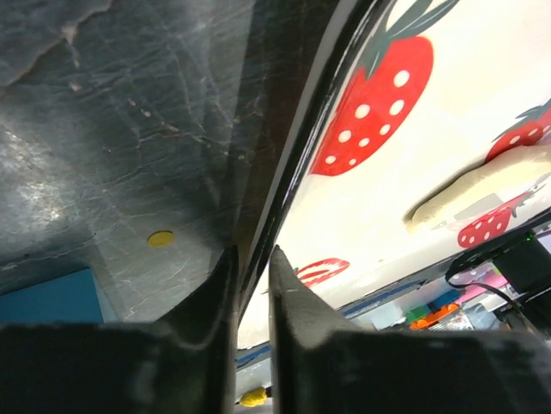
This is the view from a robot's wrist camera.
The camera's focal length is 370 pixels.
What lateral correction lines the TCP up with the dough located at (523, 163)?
13.9 cm right

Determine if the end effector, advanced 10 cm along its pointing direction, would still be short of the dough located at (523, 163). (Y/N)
N

